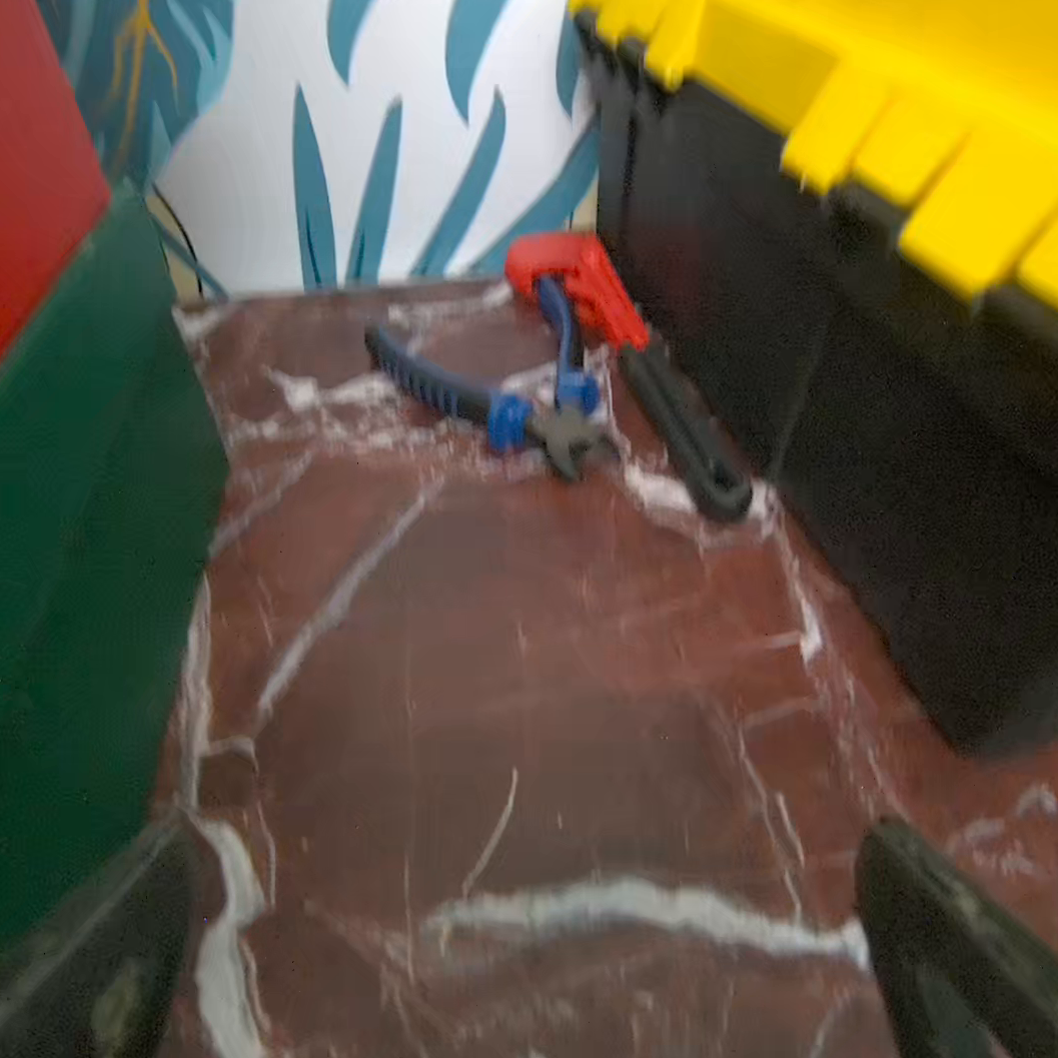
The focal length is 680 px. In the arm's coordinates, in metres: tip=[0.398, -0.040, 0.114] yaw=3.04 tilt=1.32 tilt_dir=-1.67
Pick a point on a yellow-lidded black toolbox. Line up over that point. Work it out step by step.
Yellow-lidded black toolbox: pixel (1050, 169)
Going straight down, the gripper lands at: (529, 1039)
Error right in the picture ≈ 0.103 m
Error up in the picture ≈ 0.101 m
Picture right, in the arm's axes = (cos(yaw), sin(yaw)) = (cos(3.04), sin(3.04)) = (-0.995, 0.101)
Picture up, in the arm's axes = (-sin(yaw), cos(yaw)) = (-0.101, -0.995)
Move = error right × picture right + error up × picture up = 0.103 × (-0.995, 0.101) + 0.101 × (-0.101, -0.995) = (-0.113, -0.090) m
Target = tip + move = (0.398, -0.040) + (-0.113, -0.090) = (0.285, -0.130) m
Length of the move = √((-0.113)² + (-0.090)²) = 0.144 m
Lined up before moving (within 0.02 m)? 0.144 ≥ 0.02, so no
